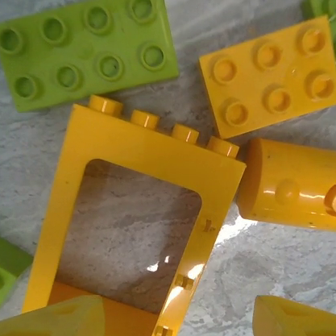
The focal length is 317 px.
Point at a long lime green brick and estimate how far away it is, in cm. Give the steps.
Pixel: (85, 52)
Endpoints: (3, 68), (169, 30)
Size in pixels = √((169 - 3)² + (68 - 30)²) = 170 px
Real size ≈ 6.3 cm
Depth = focal length · real size / size in pixels = 317 · 6.3 / 170 = 11.7 cm
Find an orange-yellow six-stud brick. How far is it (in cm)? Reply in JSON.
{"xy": [271, 77], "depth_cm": 11.6}
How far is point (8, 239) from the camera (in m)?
0.154
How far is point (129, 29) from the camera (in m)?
0.111
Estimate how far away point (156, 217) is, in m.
0.150
